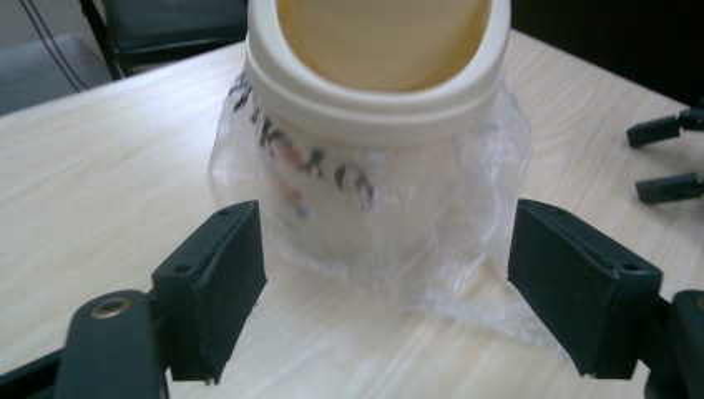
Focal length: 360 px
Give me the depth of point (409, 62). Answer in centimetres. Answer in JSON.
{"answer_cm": 18.6}

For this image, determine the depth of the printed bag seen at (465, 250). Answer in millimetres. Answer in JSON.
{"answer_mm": 227}

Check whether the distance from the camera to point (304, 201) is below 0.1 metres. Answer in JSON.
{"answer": false}

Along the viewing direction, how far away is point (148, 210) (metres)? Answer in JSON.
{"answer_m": 0.267}

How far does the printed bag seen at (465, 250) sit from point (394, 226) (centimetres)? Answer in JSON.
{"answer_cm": 6.6}

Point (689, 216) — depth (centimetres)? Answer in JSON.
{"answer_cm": 31.5}

